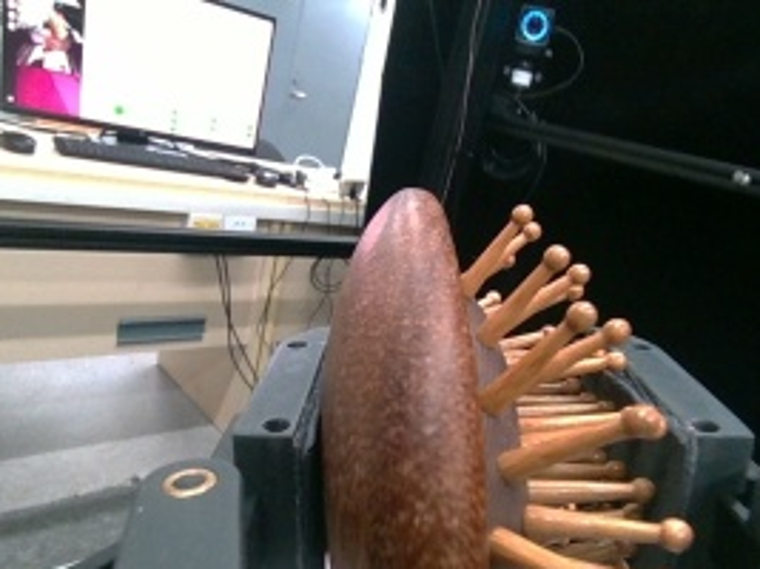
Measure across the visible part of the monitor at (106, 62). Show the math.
Actual span ~ 60.0 cm
Edge pixels: (3, 51), (266, 81)
Apparent span = sqrt((266 - 3)**2 + (81 - 51)**2) = 265 px
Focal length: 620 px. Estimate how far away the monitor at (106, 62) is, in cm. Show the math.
Depth = focal length * actual span / apparent span = 620 * 60.0 / 265 = 140.4 cm
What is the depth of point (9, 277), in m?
1.203
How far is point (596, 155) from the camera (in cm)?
120.0
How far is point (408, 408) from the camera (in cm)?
7.0
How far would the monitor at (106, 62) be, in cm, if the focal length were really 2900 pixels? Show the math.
Depth = focal length * actual span / apparent span = 2900 * 60.0 / 265 = 656.6 cm
